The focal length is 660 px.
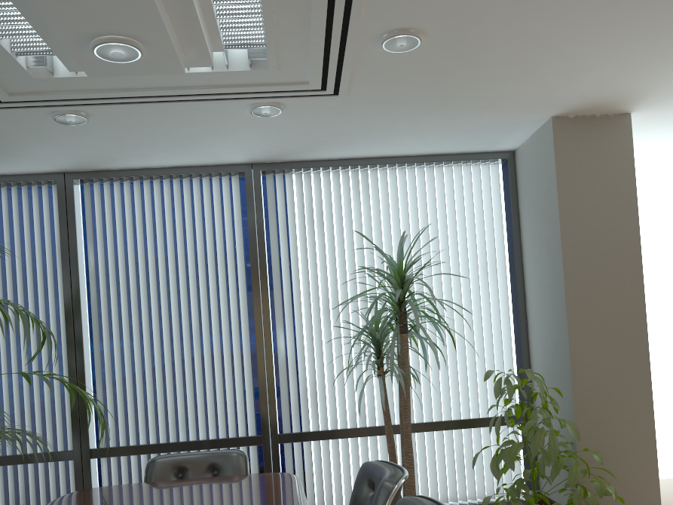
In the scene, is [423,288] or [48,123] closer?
[48,123]

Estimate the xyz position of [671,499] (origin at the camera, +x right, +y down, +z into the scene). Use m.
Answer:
(2.81, 2.06, 5.30)

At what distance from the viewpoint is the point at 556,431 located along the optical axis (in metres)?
4.57

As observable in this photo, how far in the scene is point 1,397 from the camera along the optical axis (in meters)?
5.44

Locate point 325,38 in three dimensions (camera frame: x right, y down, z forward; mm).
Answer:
(-51, -1072, 3522)

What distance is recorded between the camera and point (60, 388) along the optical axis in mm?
5473

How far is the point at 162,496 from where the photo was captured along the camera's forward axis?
3397 millimetres

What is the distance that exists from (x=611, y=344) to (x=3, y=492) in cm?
491

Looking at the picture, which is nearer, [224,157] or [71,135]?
[71,135]

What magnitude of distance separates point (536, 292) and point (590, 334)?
0.69 metres

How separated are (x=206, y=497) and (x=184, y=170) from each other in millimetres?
3083

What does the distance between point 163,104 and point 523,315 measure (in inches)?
130

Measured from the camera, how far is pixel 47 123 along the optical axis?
14.6 ft

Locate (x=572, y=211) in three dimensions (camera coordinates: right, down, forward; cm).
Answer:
(172, -30, 488)

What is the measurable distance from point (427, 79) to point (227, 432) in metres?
3.23

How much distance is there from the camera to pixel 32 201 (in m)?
5.66

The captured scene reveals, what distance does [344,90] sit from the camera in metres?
4.20

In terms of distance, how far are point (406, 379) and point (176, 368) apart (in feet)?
6.62

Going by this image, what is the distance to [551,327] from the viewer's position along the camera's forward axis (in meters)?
5.07

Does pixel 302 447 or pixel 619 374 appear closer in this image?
pixel 619 374

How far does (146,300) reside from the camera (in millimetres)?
5551
